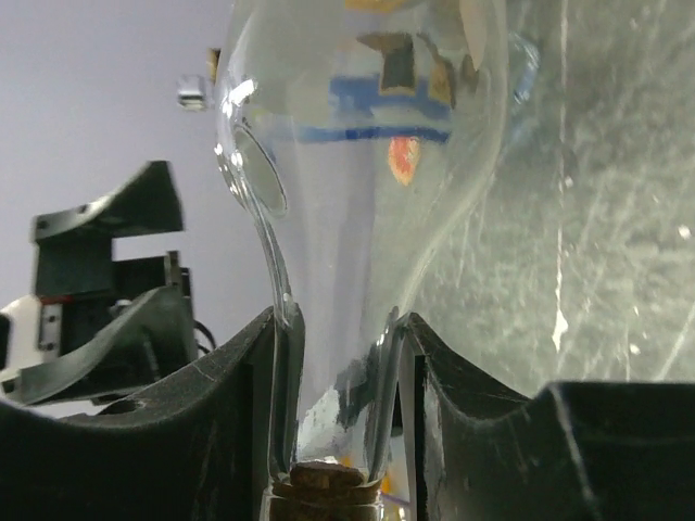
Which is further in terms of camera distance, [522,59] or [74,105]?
[74,105]

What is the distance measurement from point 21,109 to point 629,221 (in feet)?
2.793

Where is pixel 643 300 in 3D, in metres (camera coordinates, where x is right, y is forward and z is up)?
(0.208, 0.322, -0.028)

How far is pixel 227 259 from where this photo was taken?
0.850 meters

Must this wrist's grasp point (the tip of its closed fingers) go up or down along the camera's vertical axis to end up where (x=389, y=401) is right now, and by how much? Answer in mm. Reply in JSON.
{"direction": "down", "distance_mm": 19}

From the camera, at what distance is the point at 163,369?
28.9cm

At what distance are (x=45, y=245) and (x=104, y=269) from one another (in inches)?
1.72

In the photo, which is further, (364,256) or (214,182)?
(214,182)

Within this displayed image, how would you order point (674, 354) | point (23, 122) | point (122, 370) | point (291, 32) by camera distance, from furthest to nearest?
1. point (23, 122)
2. point (674, 354)
3. point (122, 370)
4. point (291, 32)

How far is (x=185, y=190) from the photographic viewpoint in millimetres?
816

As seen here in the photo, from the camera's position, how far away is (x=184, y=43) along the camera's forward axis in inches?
30.87

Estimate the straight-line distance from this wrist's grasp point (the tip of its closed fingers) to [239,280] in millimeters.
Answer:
737

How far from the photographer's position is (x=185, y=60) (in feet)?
2.586

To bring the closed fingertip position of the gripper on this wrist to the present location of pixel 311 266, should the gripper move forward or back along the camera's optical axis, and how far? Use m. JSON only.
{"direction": "back", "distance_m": 0.030}

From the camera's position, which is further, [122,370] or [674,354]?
[674,354]

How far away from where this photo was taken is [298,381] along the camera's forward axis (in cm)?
12.1

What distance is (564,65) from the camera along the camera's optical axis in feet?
1.236

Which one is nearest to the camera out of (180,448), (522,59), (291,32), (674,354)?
(180,448)

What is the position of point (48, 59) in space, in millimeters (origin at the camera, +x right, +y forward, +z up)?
(-468, 743, 315)

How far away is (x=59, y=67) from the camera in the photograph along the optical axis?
0.748 m

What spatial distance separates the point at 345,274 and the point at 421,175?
3.1cm

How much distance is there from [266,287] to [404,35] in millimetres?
791

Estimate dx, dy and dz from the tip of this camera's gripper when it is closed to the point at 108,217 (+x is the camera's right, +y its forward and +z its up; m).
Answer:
(-0.161, 0.174, 0.047)

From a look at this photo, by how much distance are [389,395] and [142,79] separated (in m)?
0.811

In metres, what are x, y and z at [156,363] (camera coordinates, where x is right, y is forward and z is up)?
(-0.114, 0.285, -0.061)

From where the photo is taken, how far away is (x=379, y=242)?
11.8 centimetres

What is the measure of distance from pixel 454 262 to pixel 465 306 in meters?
0.059
